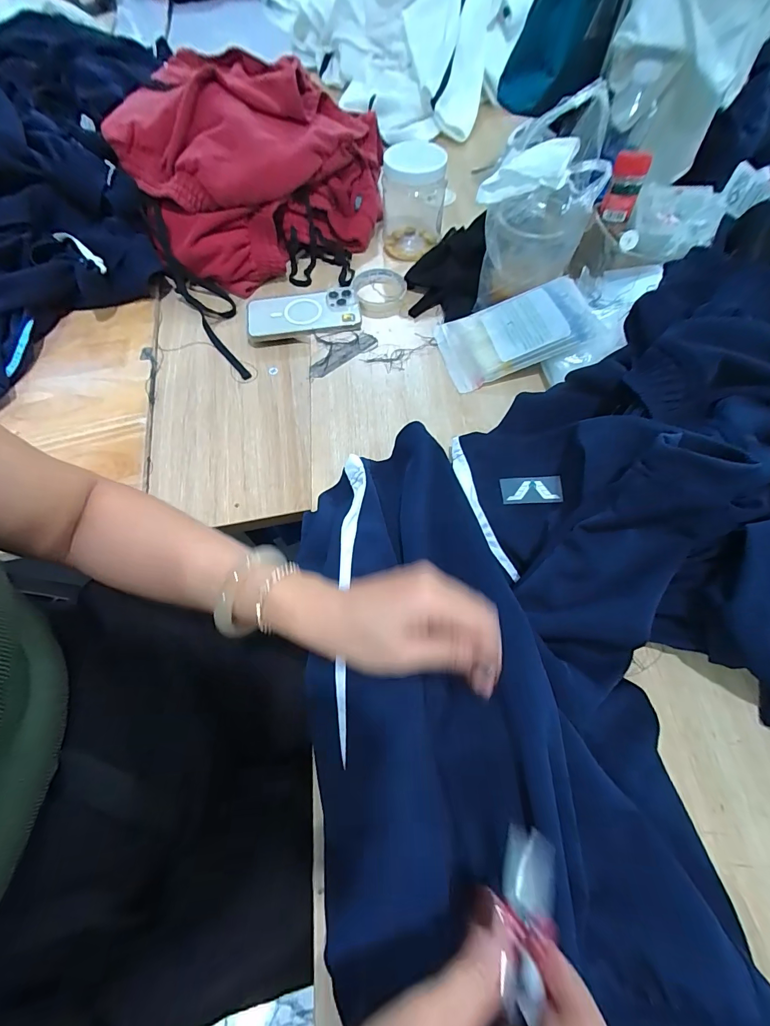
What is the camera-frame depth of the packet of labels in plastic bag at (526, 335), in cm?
48.4
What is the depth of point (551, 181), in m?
0.427
